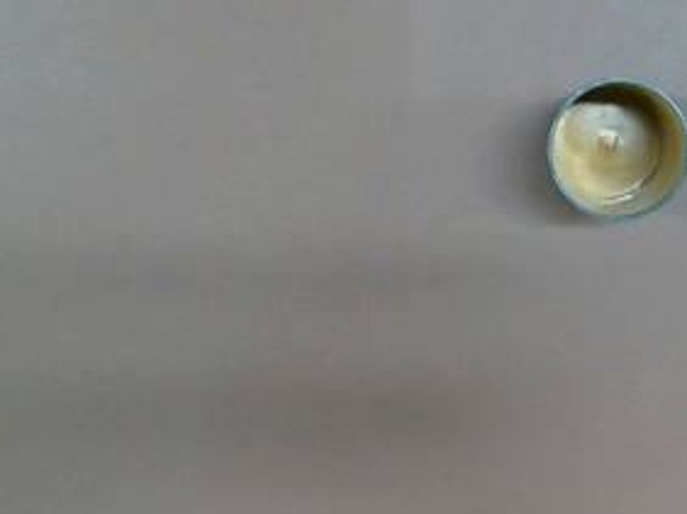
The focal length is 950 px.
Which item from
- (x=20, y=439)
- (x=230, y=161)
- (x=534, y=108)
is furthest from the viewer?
(x=20, y=439)

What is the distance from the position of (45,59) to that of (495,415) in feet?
1.299

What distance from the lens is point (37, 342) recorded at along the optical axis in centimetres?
72.9

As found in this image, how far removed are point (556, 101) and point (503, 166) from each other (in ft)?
0.186

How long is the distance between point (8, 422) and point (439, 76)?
40.8cm

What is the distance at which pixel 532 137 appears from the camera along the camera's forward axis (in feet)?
2.058

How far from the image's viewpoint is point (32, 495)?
0.750 meters

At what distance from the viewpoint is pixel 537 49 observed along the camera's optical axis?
618 mm

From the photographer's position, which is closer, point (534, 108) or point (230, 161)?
point (534, 108)

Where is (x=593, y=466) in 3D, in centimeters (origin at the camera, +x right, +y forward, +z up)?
(17.8, 65.1, -15.0)

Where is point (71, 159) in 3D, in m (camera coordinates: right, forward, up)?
(-0.184, 0.701, 0.067)

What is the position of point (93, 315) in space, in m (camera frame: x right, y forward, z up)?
(-0.175, 0.716, -0.043)

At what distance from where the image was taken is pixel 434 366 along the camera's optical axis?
66.5 cm

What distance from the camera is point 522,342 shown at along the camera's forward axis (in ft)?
2.129

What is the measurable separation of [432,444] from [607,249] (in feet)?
0.617

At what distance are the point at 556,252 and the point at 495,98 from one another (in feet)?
0.366

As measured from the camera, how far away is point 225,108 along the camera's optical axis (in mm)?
671

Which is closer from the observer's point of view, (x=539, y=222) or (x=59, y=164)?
(x=539, y=222)

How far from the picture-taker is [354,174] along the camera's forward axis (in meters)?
0.657

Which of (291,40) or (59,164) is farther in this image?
(59,164)

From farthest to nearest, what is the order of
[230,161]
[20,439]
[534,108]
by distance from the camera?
[20,439] → [230,161] → [534,108]

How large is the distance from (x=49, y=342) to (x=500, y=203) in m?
0.343

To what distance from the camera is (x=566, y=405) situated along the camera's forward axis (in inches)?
25.53
